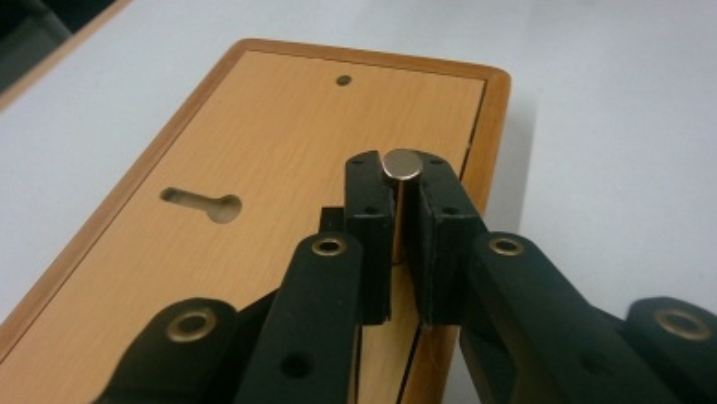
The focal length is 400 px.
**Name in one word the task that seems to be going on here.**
Grasping

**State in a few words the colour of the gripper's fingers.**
Black or very dark

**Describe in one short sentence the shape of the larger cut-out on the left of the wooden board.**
It is keyhole-shaped, with a round hole joined to a narrow slot.

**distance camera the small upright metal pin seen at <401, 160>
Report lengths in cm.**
9.4 centimetres

